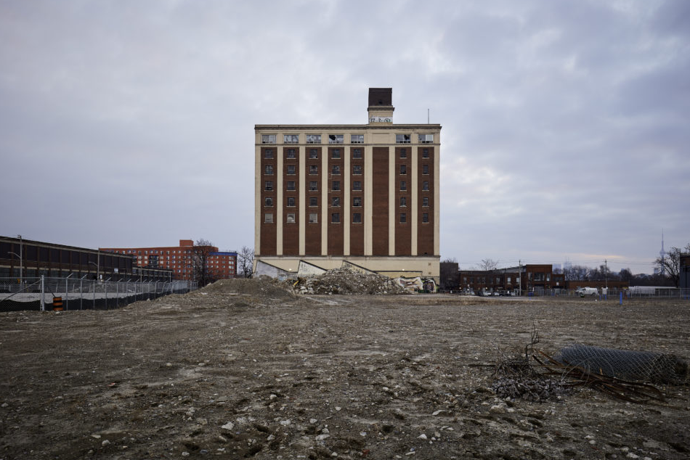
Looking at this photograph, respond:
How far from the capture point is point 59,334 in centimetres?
1314

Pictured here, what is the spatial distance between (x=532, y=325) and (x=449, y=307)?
12708mm

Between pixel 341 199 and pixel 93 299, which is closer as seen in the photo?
pixel 93 299

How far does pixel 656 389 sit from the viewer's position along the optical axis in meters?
6.03

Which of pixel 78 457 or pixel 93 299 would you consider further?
pixel 93 299

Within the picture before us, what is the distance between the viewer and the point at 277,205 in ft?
211

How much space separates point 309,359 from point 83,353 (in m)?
5.44

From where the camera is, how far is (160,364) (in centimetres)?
838

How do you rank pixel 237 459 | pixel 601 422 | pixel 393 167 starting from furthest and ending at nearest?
pixel 393 167, pixel 601 422, pixel 237 459

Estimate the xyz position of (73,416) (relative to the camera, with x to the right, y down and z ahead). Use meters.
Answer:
(-3.59, 2.48, 5.34)

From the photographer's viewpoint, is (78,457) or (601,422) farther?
(601,422)

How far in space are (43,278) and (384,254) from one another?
156 feet

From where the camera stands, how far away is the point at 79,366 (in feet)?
26.7

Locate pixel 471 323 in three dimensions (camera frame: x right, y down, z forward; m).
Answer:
(5.09, 3.74, 16.05)

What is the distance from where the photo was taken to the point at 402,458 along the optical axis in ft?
13.6

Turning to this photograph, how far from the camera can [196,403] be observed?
5851 millimetres

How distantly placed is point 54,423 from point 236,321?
39.3 ft

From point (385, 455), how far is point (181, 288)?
1836 inches

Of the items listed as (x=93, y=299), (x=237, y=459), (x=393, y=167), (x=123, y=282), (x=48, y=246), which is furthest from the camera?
(x=48, y=246)

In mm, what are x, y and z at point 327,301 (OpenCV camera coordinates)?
(-1366, 5752, 32254)

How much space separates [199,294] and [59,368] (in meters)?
22.3

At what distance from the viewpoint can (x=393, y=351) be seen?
9.52 m

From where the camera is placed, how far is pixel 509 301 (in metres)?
40.4
